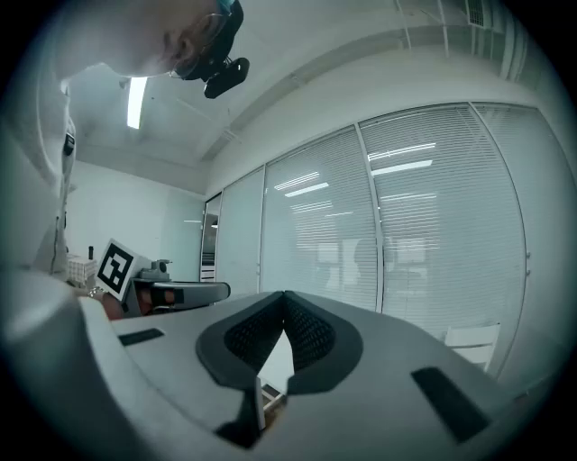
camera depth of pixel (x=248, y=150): 1.94 metres.
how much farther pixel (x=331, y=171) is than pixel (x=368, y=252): 0.24 metres.
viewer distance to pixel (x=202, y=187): 2.92 metres.
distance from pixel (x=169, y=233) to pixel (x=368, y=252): 3.30 metres.
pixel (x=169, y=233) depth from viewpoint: 2.25 metres.
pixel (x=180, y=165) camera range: 2.49 metres.
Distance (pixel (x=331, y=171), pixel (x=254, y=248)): 1.11 metres.
